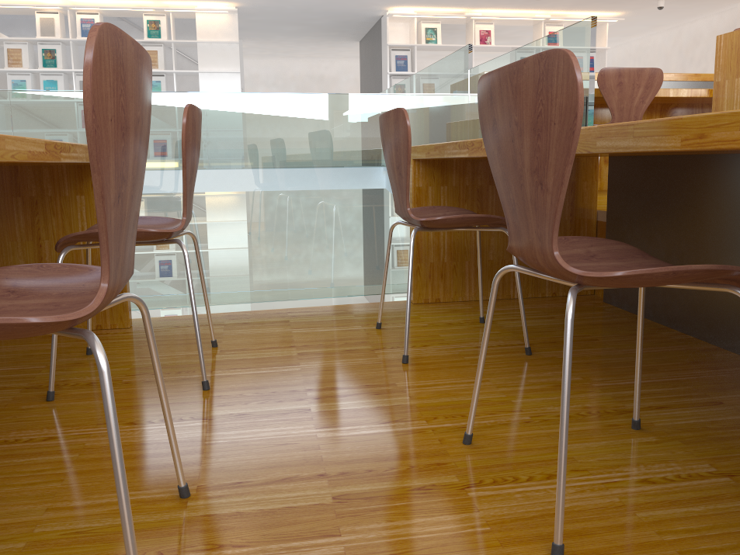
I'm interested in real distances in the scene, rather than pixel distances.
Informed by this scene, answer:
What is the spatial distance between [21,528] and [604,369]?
4.53 ft

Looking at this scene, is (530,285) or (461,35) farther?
(461,35)

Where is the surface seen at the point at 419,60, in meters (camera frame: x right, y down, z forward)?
(0.89, -3.88, 12.25)

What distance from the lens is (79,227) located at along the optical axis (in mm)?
2281

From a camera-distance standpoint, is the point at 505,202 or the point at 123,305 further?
the point at 123,305

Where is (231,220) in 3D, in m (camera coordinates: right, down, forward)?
(-0.51, -0.21, 2.52)

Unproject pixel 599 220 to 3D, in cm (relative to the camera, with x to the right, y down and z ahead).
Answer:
(92, -23, 274)

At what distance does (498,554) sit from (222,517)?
16.9 inches

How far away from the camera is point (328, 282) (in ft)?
8.66

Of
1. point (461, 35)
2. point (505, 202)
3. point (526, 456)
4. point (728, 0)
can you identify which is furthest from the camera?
point (461, 35)

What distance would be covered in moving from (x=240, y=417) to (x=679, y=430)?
3.02 ft

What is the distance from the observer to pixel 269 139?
2.50m

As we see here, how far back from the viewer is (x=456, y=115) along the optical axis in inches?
105

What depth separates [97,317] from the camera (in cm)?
234

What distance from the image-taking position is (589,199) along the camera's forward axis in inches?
108

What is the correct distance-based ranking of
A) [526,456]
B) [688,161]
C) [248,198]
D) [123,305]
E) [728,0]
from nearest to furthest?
[526,456], [688,161], [123,305], [248,198], [728,0]

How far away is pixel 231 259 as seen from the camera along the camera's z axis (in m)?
2.54

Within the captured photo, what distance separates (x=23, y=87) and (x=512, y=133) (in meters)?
7.95

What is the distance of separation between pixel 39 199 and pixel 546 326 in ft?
5.62

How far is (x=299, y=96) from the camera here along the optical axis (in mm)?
2506

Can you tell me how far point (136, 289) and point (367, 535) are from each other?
1700 mm

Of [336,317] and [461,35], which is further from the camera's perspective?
[461,35]

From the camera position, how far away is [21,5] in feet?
24.2
